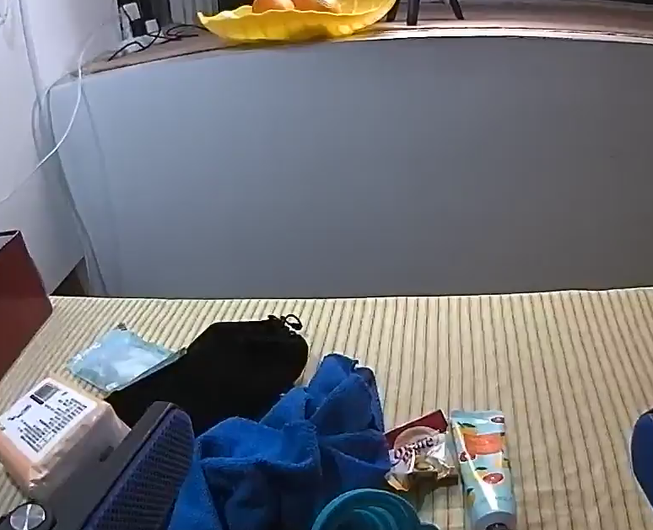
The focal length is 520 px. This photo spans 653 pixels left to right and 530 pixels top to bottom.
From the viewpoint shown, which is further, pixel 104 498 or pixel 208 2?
pixel 208 2

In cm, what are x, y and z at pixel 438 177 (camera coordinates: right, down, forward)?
(16.2, -12.9, 74.6)

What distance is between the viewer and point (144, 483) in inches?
3.46

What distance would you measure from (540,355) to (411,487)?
163 millimetres

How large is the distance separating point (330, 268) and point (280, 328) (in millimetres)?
441

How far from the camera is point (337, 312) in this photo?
0.468 m

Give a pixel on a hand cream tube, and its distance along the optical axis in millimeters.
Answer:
(484, 466), 288 millimeters

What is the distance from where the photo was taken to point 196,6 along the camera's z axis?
1324 mm

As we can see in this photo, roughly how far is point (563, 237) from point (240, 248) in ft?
1.715

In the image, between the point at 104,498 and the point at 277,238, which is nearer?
the point at 104,498

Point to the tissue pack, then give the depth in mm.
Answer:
(50, 436), 295 mm

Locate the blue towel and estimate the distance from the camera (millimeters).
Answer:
(282, 466), 270 millimeters

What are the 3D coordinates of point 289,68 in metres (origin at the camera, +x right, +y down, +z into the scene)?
(-0.058, -0.273, 0.696)

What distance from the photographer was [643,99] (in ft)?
2.066

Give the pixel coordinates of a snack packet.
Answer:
[421,449]

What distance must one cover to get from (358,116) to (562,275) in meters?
0.422

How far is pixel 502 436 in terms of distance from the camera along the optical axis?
314 mm

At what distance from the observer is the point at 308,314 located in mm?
471

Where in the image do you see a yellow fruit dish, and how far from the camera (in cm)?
(299, 15), 64.2 cm

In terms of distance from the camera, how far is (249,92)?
2.368 feet

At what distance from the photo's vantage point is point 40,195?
790mm

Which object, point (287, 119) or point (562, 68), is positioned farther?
point (287, 119)
